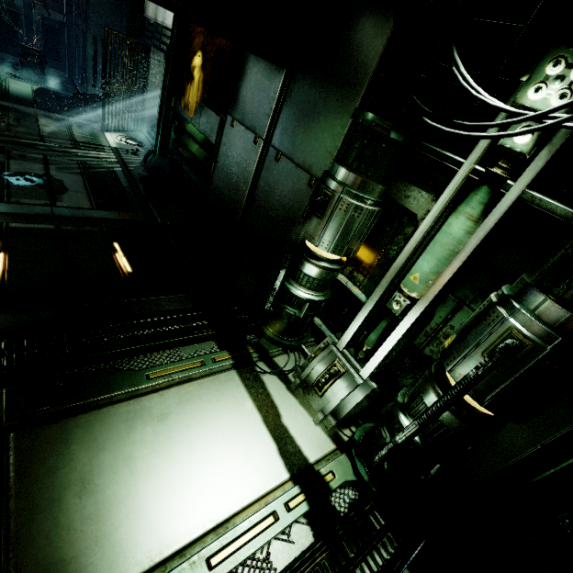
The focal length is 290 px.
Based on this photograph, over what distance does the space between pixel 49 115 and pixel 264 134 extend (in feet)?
29.9

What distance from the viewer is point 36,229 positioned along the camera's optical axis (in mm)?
5083

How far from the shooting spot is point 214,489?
8.50 feet

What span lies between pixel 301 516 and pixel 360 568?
0.61 metres

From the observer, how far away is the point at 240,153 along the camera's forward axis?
19.5 ft

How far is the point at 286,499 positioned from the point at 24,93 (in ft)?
49.2

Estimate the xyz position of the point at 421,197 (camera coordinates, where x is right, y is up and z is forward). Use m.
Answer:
(1.49, 0.98, 3.23)

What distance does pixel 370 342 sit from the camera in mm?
3372

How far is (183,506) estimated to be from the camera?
2421 mm

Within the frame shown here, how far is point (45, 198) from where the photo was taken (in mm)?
6081

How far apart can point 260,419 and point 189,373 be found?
952 mm

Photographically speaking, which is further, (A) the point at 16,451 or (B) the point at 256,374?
(B) the point at 256,374

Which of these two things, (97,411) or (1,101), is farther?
(1,101)

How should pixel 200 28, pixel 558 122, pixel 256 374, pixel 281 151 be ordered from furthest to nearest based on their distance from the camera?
pixel 200 28
pixel 281 151
pixel 256 374
pixel 558 122

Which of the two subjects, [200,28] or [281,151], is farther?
[200,28]

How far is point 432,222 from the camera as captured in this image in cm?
269

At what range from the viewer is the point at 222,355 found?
3719mm

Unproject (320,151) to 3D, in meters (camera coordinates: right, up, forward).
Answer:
(0.50, 1.98, 4.31)

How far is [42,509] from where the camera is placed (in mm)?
2116

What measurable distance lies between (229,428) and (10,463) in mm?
1717

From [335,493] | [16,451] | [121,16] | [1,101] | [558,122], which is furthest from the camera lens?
[121,16]

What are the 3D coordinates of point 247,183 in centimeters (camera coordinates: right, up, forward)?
(-77, 205, 583)

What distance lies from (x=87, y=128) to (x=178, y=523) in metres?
12.2
